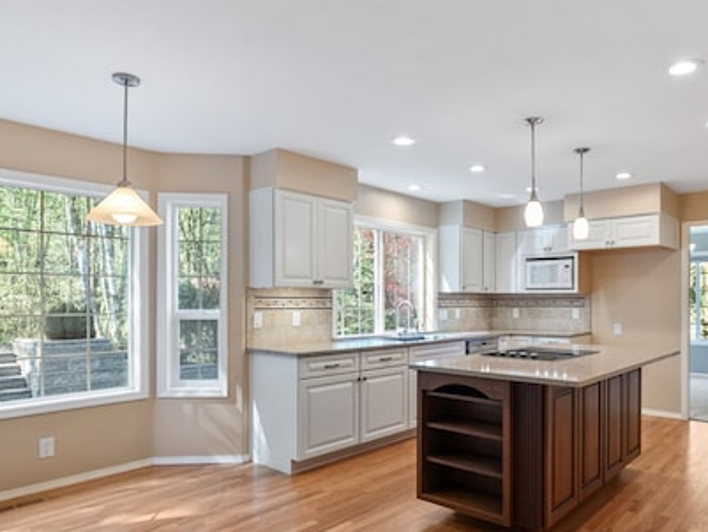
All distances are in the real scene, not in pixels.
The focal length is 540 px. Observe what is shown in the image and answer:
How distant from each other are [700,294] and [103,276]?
8519 mm

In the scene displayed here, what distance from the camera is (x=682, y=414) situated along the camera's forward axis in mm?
5263

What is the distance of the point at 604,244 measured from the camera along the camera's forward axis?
209 inches

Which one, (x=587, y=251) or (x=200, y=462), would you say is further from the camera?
(x=587, y=251)

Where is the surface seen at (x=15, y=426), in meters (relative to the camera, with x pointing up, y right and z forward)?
(-1.06, -2.18, 3.75)

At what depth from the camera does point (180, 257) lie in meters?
4.45

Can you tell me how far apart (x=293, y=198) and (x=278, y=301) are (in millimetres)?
886

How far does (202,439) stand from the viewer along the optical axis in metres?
4.34

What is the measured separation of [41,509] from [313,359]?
6.20 ft

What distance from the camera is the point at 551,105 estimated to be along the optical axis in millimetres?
3197

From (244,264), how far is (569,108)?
2.67 meters

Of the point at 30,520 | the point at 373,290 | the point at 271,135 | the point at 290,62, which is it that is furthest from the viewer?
the point at 373,290

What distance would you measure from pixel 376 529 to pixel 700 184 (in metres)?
4.51

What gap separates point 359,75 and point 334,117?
2.28 feet

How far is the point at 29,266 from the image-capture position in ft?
13.1

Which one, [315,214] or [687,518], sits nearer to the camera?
[687,518]

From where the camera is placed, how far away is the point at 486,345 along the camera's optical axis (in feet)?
18.8

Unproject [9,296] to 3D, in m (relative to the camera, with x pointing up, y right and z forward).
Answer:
(-0.21, -2.27, 3.89)

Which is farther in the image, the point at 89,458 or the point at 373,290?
the point at 373,290

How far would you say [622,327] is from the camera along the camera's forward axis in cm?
575

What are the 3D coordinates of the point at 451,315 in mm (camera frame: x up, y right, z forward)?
(-592, 1170, 6330)

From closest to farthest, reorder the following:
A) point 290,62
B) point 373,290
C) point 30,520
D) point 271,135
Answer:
point 290,62
point 30,520
point 271,135
point 373,290

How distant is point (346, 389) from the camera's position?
428 cm
